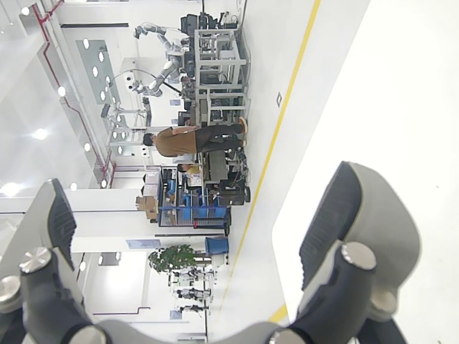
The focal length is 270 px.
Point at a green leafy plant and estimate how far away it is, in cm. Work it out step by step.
Location: (174, 257)
Endpoints: (149, 263), (194, 253)
Span in pixels = sqrt((194 - 149)**2 + (263 - 253)**2) = 46 px
Real span ~ 108.7 cm
Distance = focal length * real span / span in pixels = 270 * 108.7 / 46 = 638.0 cm
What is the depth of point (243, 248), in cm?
436.6
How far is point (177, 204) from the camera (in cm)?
559.3
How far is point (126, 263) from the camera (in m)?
7.173
